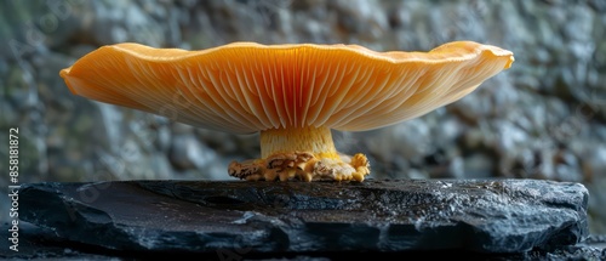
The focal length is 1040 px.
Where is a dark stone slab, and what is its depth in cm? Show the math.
Pixel: (310, 214)
Edges: (19, 214), (582, 219)
Apparent size = √((582 − 19)² + (219 − 214)²) = 563 px
Actual size ≈ 11.9 cm
Depth = focal length × actual size ÷ apparent size = 1040 × 11.9 ÷ 563 = 22.0 cm
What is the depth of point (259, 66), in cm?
21.6
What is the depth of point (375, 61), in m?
0.21
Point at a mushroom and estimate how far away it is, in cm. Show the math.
Pixel: (286, 92)
Edges: (68, 85), (508, 67)
Apparent size = √((508 − 68)² + (85 − 67)²) = 440 px
Actual size ≈ 9.8 cm
Depth = focal length × actual size ÷ apparent size = 1040 × 9.8 ÷ 440 = 23.2 cm
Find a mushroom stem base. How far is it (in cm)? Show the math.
Pixel: (302, 168)
Edges: (228, 169), (369, 166)
Apparent size = √((369 − 228)² + (169 − 166)²) = 141 px
Actual size ≈ 3.3 cm
Depth = focal length × actual size ÷ apparent size = 1040 × 3.3 ÷ 141 = 24.3 cm
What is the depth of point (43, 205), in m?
0.23
